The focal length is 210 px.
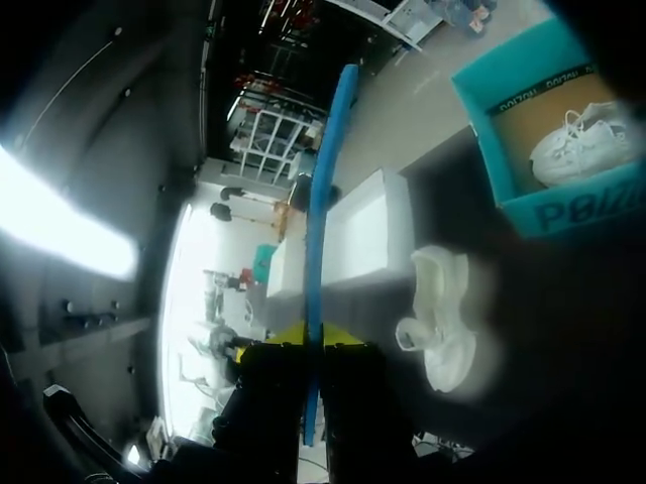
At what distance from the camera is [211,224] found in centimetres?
430.0

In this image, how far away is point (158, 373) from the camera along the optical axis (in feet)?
10.133

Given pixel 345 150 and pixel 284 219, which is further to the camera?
pixel 284 219

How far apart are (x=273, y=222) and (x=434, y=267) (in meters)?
4.685

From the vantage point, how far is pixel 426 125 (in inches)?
56.96

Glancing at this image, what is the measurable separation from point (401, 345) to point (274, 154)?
4.198 m

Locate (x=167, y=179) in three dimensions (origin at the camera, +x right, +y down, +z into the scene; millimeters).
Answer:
(-3432, -1447, 3867)

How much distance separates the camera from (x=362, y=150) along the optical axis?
2.427 metres

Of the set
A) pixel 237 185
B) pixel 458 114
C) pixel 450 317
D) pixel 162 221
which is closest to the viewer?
pixel 450 317

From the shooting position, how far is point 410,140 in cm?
163.2

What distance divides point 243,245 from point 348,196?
4.119 meters

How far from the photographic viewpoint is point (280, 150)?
13.019 feet

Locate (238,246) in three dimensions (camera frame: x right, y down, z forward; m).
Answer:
(-1.683, 0.078, 4.403)

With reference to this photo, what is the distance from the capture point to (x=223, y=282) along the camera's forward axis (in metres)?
1.588

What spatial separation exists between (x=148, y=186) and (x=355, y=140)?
3831 millimetres

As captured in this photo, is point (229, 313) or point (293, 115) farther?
point (229, 313)

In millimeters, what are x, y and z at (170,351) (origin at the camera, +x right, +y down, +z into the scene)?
(-3122, 2313, 3316)

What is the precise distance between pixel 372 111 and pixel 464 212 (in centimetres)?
260.0

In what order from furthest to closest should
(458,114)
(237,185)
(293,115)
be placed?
1. (237,185)
2. (293,115)
3. (458,114)

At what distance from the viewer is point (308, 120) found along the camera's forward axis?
2.970 metres

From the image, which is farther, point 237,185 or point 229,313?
point 237,185

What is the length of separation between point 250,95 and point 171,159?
2.523 metres

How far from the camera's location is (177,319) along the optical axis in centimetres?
353.8
